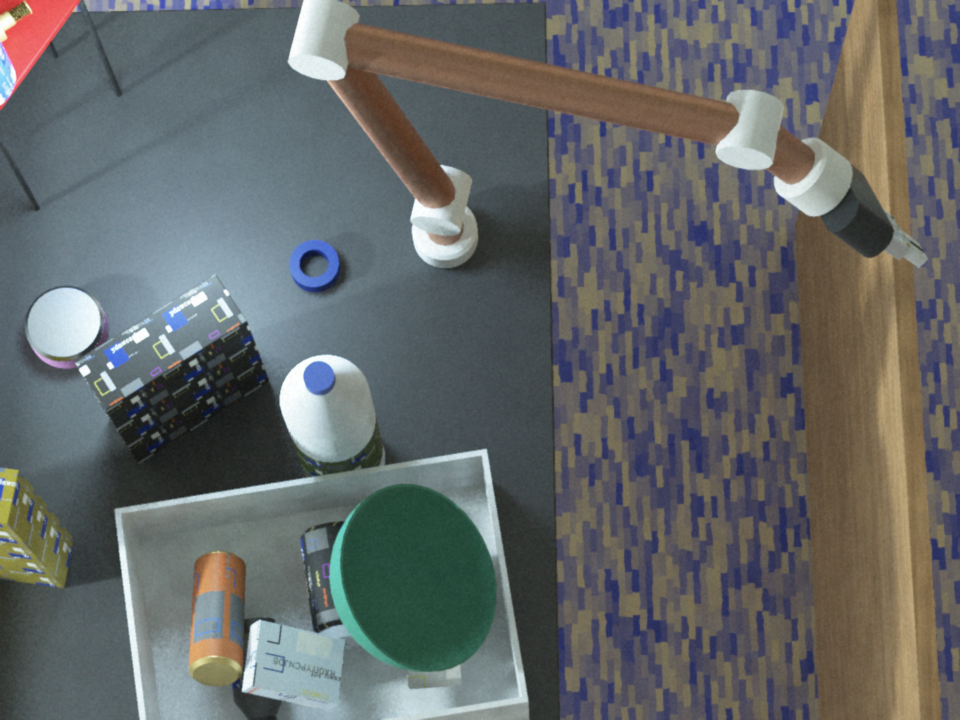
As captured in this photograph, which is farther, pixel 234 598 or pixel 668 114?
pixel 234 598

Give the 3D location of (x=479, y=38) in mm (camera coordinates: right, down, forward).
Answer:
(-1, -358, 2866)

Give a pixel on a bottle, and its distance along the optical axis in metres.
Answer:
(331,417), 2.472 metres

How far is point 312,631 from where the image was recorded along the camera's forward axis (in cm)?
267.4

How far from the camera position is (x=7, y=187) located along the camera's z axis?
2.83m

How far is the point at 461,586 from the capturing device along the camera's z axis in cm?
259.4

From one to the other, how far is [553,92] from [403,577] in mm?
542

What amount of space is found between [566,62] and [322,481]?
1260 millimetres

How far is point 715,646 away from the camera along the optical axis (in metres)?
3.45

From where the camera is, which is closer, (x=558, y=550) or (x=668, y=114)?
(x=668, y=114)

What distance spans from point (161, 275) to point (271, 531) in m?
0.31

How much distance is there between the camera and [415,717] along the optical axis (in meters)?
2.53

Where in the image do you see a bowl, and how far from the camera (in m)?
(413,579), 2.598 m

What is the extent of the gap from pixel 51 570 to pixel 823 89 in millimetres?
1524

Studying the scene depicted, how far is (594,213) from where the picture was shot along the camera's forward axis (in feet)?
11.91

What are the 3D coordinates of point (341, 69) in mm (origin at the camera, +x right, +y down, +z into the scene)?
(-125, -262, 2322)

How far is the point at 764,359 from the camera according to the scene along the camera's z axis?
356.2cm

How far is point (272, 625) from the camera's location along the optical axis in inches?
101.10
